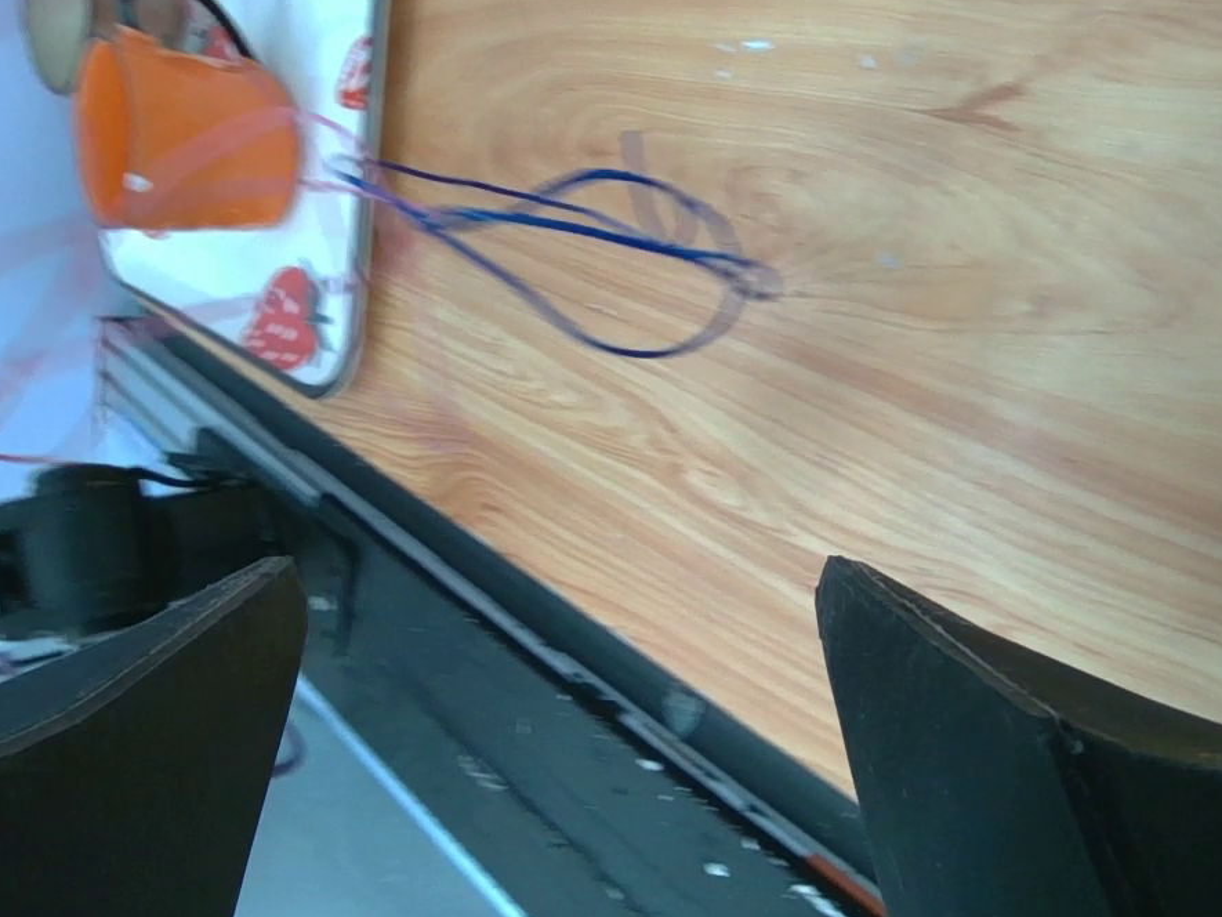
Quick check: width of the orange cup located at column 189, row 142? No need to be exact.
8 cm
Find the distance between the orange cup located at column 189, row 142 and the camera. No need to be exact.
42 cm
